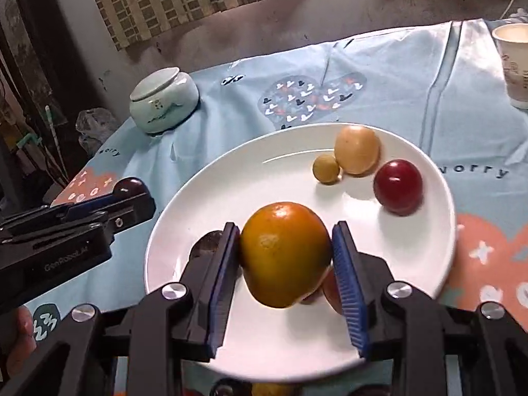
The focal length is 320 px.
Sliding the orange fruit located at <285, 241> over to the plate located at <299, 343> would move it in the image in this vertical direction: down.
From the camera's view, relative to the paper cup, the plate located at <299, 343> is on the left.
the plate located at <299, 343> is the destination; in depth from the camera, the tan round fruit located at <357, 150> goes closer
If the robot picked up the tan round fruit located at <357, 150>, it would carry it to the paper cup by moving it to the right in the frame.
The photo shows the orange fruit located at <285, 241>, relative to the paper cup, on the left.
